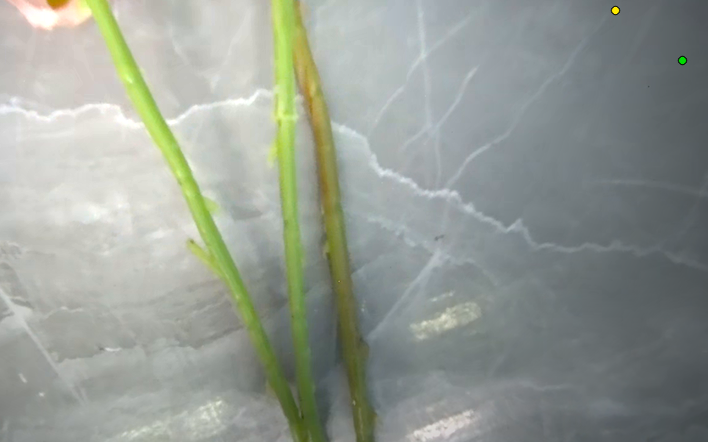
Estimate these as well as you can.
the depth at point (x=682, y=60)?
4.5in.
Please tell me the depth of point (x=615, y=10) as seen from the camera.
4.4in.
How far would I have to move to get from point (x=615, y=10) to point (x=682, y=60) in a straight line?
0.8in.
